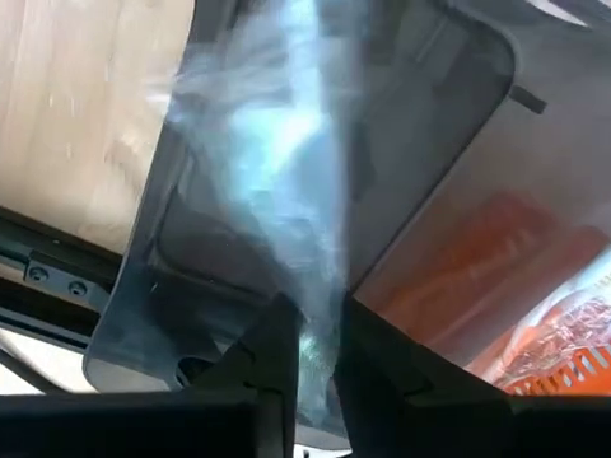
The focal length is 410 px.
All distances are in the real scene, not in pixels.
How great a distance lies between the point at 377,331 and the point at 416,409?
0.085 ft

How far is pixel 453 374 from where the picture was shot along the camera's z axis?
65 mm

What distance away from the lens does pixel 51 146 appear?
0.175m

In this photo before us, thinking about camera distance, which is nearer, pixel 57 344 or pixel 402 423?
pixel 402 423

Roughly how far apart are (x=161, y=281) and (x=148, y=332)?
0.087 ft

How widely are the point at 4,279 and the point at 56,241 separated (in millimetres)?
43

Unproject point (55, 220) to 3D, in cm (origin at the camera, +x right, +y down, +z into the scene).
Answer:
(-12.7, -0.4, 19.8)

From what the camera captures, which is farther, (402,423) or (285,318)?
(285,318)

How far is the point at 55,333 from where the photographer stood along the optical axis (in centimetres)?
21.5

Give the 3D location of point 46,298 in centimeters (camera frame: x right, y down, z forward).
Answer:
(-14.3, 3.8, 21.5)

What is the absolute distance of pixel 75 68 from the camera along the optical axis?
0.155 m

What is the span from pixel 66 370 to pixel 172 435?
0.902ft

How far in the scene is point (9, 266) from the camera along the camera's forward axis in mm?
192

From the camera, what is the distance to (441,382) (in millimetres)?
62

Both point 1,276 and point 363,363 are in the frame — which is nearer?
point 363,363

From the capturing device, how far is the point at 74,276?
190 millimetres

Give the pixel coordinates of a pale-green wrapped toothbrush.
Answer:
(288, 166)

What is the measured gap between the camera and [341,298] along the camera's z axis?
100 millimetres
